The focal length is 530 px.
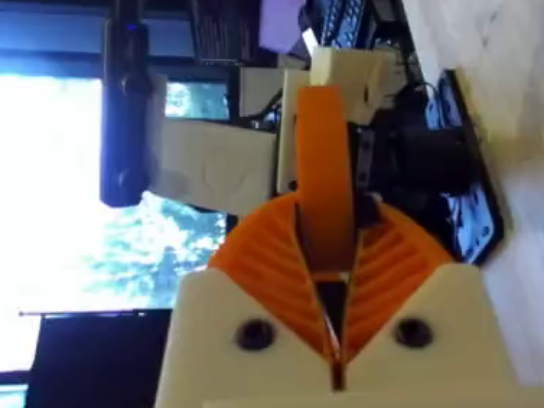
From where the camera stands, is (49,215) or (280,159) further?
(49,215)

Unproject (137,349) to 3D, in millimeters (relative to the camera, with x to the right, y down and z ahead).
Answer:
(-445, 489, 1840)

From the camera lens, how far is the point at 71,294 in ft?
8.083

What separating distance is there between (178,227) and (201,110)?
25.15 inches

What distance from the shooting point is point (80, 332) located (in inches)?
72.88

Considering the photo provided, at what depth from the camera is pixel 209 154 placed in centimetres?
35.4

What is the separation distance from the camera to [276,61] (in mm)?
1861

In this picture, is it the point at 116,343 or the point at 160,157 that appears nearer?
the point at 160,157

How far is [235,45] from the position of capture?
1799 mm

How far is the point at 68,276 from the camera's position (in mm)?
2484

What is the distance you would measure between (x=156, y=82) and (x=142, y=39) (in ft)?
0.095

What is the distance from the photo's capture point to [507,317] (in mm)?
422

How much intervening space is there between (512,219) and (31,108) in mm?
2651

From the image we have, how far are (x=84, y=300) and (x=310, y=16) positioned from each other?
71.12 inches

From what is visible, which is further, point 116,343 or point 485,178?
point 116,343

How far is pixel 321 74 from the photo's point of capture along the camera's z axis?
0.958 feet

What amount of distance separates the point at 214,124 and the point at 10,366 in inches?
93.81

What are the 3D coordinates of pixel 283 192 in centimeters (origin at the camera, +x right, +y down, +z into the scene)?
(0.8, -0.7, 33.2)

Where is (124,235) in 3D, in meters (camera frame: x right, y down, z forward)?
(-0.680, 0.147, 2.550)

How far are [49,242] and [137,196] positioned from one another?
7.677ft

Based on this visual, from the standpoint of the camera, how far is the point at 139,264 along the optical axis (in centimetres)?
251.9

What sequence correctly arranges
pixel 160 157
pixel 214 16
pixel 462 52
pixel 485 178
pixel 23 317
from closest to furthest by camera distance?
pixel 160 157 → pixel 485 178 → pixel 462 52 → pixel 214 16 → pixel 23 317

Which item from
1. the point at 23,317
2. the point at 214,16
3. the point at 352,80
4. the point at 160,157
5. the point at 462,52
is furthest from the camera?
the point at 23,317
